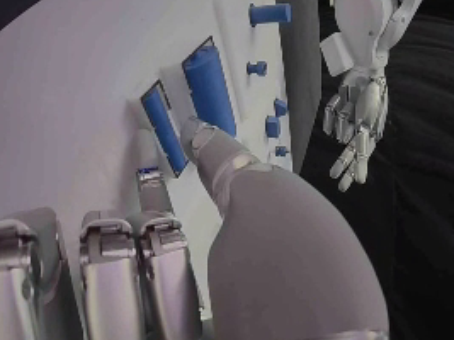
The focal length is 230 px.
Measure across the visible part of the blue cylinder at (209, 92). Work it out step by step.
Real span ~ 2.4 cm
Opposite edges: (193, 97), (226, 88)
Apparent span = sqrt((226 - 193)**2 + (97 - 88)**2) = 34 px
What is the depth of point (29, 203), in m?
0.09
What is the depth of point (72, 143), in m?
0.11
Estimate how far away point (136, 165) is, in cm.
14.6
